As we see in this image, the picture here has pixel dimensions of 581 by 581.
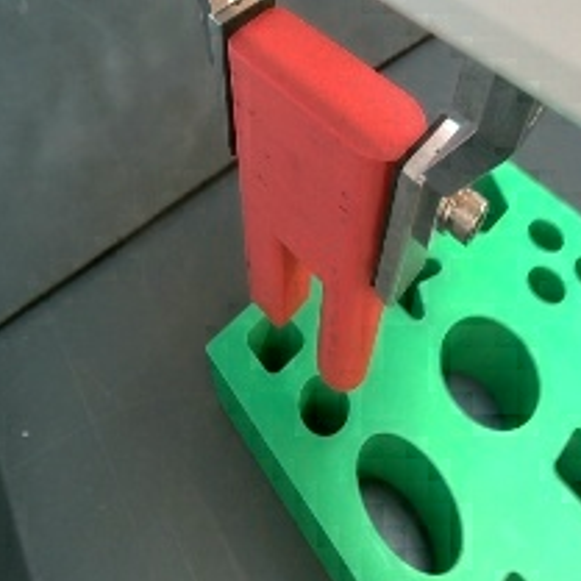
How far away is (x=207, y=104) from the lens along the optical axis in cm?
36.9

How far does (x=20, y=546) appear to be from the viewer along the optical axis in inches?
9.64

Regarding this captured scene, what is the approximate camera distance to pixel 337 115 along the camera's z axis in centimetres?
11.5

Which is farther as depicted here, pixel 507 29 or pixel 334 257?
pixel 334 257

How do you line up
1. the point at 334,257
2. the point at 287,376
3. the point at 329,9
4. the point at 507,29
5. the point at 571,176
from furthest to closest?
the point at 329,9 → the point at 571,176 → the point at 287,376 → the point at 334,257 → the point at 507,29

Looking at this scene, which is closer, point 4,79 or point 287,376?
point 287,376

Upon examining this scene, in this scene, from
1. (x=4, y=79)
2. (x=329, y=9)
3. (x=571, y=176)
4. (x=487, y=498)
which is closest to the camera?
(x=487, y=498)

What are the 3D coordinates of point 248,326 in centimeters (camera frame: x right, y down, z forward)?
(-2.4, 1.6, 25.2)

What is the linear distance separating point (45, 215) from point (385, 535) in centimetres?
28.5

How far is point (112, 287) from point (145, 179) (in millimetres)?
72

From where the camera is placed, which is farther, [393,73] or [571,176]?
[393,73]

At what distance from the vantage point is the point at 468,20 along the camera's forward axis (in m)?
0.069

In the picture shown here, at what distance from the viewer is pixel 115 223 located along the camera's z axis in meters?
0.343

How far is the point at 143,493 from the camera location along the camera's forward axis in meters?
0.258

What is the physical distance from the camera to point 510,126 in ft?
0.297

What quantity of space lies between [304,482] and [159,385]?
125 mm

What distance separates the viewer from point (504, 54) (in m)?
0.068

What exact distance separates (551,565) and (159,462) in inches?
8.24

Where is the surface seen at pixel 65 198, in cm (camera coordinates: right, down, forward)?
(-17.0, -5.2, 32.4)

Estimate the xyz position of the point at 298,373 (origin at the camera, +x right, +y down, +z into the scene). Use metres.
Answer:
(0.004, 0.034, 0.237)

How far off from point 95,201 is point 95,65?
0.077 metres

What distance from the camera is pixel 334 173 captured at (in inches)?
4.78

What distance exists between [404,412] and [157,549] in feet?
0.486
